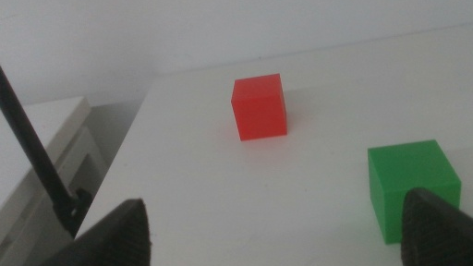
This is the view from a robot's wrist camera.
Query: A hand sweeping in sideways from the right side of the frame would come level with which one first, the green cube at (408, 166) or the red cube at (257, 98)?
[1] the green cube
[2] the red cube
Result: [1] the green cube
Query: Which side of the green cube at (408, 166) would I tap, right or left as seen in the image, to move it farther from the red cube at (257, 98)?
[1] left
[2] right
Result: [1] left
